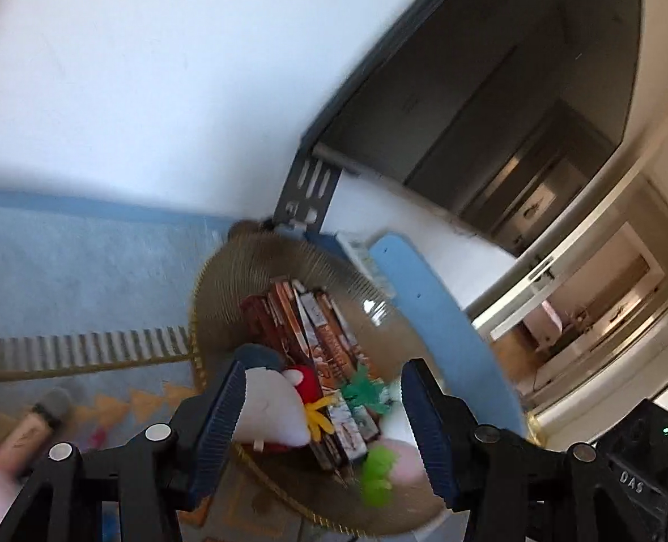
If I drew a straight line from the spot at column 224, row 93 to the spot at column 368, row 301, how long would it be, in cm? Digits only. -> 25.8
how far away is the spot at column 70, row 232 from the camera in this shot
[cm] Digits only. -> 22.3
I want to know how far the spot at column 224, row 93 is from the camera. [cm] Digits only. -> 26.2
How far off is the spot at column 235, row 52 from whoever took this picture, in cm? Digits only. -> 23.6
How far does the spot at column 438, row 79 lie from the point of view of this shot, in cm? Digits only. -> 25.0
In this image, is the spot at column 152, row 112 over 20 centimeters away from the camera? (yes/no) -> yes
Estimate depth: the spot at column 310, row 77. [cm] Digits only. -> 29.1
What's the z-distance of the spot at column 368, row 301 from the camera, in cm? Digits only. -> 38.2
